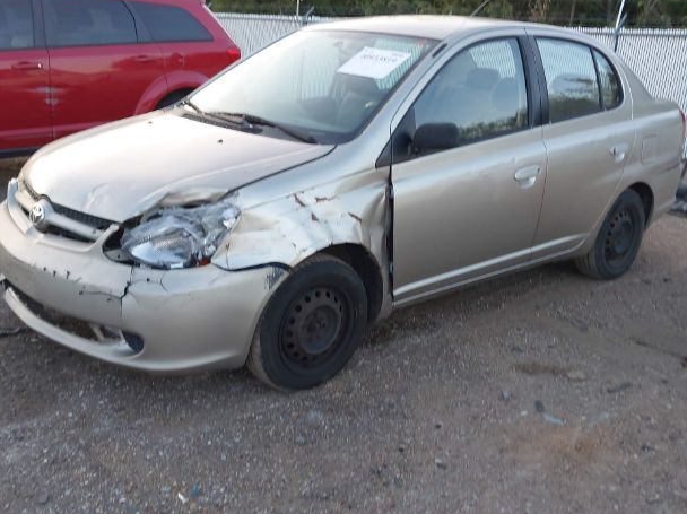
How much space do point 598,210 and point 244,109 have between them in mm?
2368

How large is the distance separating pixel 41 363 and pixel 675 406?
3.13 meters

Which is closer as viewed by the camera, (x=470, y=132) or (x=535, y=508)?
(x=535, y=508)

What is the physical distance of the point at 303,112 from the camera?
469 centimetres

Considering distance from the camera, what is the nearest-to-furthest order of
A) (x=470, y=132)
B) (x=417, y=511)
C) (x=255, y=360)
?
1. (x=417, y=511)
2. (x=255, y=360)
3. (x=470, y=132)

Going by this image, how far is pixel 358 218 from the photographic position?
165 inches

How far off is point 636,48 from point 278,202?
9244 millimetres

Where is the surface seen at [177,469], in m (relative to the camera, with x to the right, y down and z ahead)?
(-0.67, 0.86, 3.57)

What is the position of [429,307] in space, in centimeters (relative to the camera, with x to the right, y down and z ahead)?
(53, 31, 546)

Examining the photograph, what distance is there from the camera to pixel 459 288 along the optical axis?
4.94 meters

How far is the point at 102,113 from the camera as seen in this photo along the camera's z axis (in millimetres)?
8022

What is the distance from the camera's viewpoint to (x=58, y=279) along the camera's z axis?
382 cm

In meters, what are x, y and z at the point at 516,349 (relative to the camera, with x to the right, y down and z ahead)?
(0.97, 0.52, 4.93)

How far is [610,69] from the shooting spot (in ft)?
19.0

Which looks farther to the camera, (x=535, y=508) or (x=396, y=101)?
(x=396, y=101)

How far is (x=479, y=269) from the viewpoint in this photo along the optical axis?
4984mm

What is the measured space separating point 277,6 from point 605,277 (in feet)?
56.3

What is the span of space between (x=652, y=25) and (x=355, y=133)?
15.5 meters

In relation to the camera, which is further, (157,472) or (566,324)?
(566,324)

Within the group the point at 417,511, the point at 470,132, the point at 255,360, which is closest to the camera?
the point at 417,511

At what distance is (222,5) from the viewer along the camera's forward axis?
2270 cm

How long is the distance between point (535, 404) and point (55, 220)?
241 cm

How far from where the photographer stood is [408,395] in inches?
169
